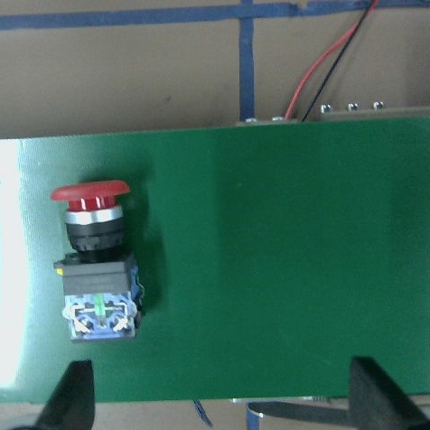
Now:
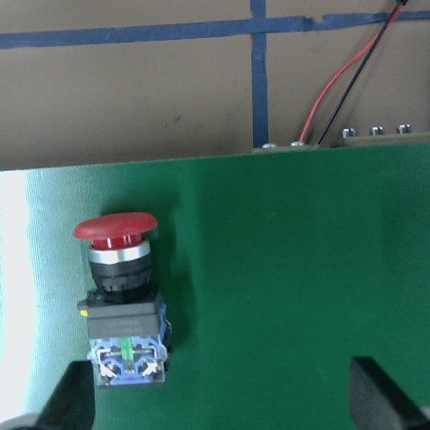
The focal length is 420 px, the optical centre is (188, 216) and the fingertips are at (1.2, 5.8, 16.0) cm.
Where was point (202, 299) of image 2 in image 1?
[174, 265]
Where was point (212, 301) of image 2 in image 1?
[184, 266]
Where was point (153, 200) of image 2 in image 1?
[127, 170]
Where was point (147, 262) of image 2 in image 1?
[119, 225]
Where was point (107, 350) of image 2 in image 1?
[81, 306]
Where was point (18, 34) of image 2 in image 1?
[19, 16]
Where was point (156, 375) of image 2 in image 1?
[127, 330]
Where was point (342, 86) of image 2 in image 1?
[325, 68]
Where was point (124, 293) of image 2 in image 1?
[97, 252]
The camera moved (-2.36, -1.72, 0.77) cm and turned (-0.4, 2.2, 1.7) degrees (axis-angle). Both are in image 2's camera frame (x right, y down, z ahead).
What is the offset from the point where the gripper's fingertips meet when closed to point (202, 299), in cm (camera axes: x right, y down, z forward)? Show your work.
In image 1: (174, 265)
Lens distortion: small
With the camera's turn undone = (174, 265) rotated by (0.4, -2.2, -1.7) degrees = (159, 263)
Parallax in x = 159 - 202 = -43 px
Pixels from centre = 159 - 188 = -29 px
Depth = (focal length * move right - pixels from centre * move ahead) / parallax = (420 * (-2.36) - (-29) * 0.77) / (-43) = (-991.2 - (-22.33)) / (-43) = -968.87 / (-43) = 22.5 cm
Right of the camera = (x - centre x) * depth / focal length = (202 - 188) * 22.5 / 420 = 0.8 cm
Down from the camera = (y - centre y) * depth / focal length = (299 - 216) * 22.5 / 420 = 4.4 cm
From the fingertips = (right, down, depth) - fingertips = (0.8, 4.4, 22.5) - (1.2, 5.8, 16.0) = (-0.4, -1.4, 6.5) cm
Would the fingertips close on that exact spot? no
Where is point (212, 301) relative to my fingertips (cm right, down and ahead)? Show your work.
In image 1: (184, 266)
Lens distortion: small
With the camera's turn undone = (184, 266) rotated by (0.4, -2.2, -1.7) degrees = (169, 263)
Parallax in x = 169 - 212 = -43 px
Pixels from centre = 169 - 188 = -19 px
Depth = (focal length * move right - pixels from centre * move ahead) / parallax = (420 * (-2.36) - (-19) * 0.77) / (-43) = (-991.2 - (-14.63)) / (-43) = -976.57 / (-43) = 22.7 cm
Right of the camera = (x - centre x) * depth / focal length = (212 - 188) * 22.7 / 420 = 1.3 cm
Down from the camera = (y - centre y) * depth / focal length = (301 - 216) * 22.7 / 420 = 4.6 cm
From the fingertips = (right, down, depth) - fingertips = (1.3, 4.6, 22.7) - (1.2, 5.8, 16.0) = (0.1, -1.2, 6.7) cm
Would the fingertips close on that exact spot? no
